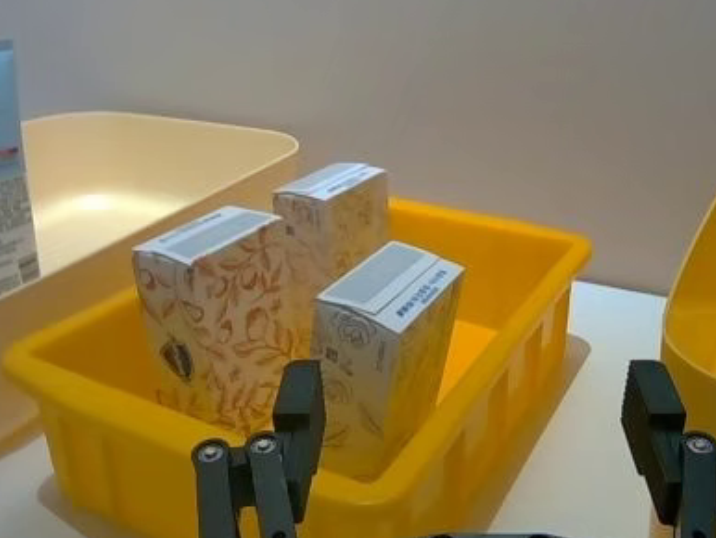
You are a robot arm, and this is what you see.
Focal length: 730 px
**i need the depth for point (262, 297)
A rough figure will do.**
34cm.

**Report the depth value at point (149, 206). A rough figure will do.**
Point (149, 206) sits about 65cm away.

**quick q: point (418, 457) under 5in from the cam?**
No

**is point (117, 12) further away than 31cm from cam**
Yes

